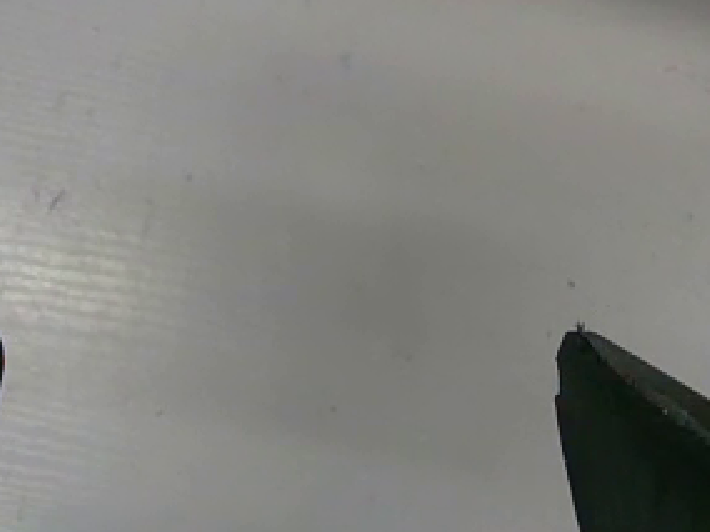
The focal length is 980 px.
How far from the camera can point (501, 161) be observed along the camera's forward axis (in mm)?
406

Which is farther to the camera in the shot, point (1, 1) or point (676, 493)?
point (1, 1)

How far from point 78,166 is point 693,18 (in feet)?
0.906

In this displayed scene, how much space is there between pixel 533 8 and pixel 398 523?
222 mm

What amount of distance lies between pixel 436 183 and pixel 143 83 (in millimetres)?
123

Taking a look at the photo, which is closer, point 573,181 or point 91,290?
point 91,290

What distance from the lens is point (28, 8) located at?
1.212 ft

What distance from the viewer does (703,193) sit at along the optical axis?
0.426m

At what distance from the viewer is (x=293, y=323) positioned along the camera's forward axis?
375 mm

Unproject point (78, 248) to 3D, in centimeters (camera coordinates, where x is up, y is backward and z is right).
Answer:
(0.7, -36.0, -10.3)

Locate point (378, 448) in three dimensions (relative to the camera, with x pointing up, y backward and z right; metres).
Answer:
(-0.069, -0.376, 0.009)

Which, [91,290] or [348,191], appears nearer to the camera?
[91,290]

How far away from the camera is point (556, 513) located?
38.8 cm

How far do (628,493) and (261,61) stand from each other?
0.299 m

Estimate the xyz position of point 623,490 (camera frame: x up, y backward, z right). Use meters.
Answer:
(-0.027, -0.120, 0.032)

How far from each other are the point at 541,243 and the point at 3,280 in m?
0.211

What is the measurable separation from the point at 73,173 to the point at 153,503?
0.125m

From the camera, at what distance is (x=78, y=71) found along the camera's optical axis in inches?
14.58

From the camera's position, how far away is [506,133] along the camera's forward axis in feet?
1.341

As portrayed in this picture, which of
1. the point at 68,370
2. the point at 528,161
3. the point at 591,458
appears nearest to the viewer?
the point at 591,458

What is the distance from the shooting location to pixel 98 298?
359 millimetres

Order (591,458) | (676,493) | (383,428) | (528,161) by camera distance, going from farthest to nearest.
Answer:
(528,161) → (383,428) → (591,458) → (676,493)

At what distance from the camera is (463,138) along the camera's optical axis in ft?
1.324
